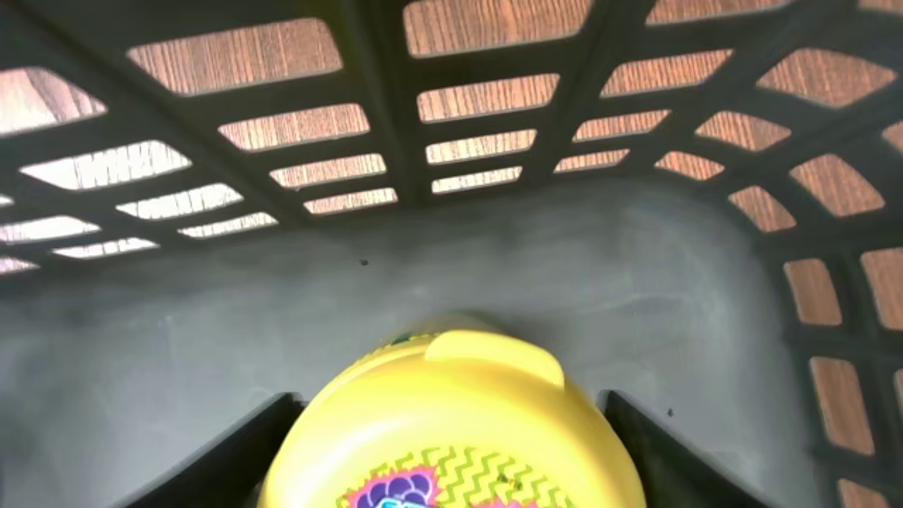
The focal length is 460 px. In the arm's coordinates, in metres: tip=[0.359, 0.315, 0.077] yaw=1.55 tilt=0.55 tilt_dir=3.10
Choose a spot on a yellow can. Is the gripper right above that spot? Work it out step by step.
Yellow can: at (456, 424)
Going straight down, the gripper lands at: (447, 416)
Gap right in the image ≈ 0.001 m
Gap up in the image ≈ 0.007 m
Image right, in the arm's axes = (cos(yaw), sin(yaw)) = (cos(1.55), sin(1.55)) = (0.021, 1.000)
Image up, in the arm's axes = (-sin(yaw), cos(yaw)) = (-1.000, 0.021)
Move = gap right × image right + gap up × image up = 0.001 × (0.021, 1.000) + 0.007 × (-1.000, 0.021) = (-0.007, 0.001) m
Goal = tip + move = (0.359, 0.315) + (-0.007, 0.001) = (0.352, 0.316) m
Distance to move = √((-0.007)² + 0.001²) = 0.007 m
Lined up (within 0.02 m)? 0.007 < 0.02, so yes
